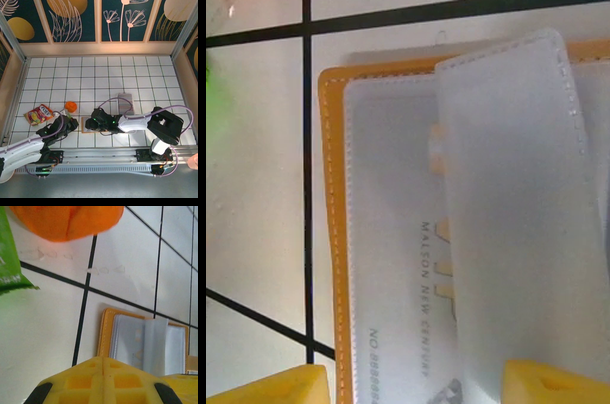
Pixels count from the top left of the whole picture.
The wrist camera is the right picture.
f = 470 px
From the wrist cam's point of view, where is the card holder near x=380, y=222 relative to the gripper's aim, horizontally and vertically (meters)?
0.008 meters to the left and 0.019 meters up.

How far should the end effector advance along its axis to be level with the card holder near x=380, y=222 (meters)?
0.036 meters.

